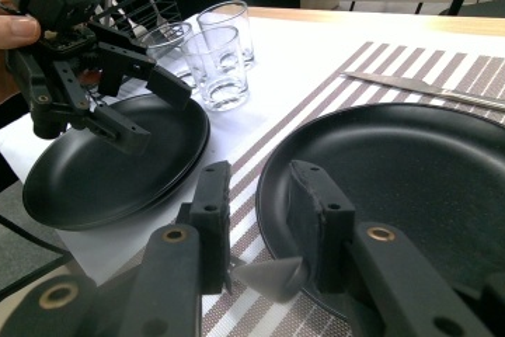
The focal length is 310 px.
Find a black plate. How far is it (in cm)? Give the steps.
Location: (93, 186)
Edges: (31, 215), (203, 113)
Apparent size = √((203 - 31)² + (215 - 113)²) = 200 px
Real size ≈ 20.1 cm
Depth = focal length · real size / apparent size = 310 · 20.1 / 200 = 31.2 cm
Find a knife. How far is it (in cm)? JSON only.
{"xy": [413, 84], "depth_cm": 33.8}
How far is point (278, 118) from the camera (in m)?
0.360
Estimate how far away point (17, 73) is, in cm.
20.7
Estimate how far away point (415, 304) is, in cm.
4.8
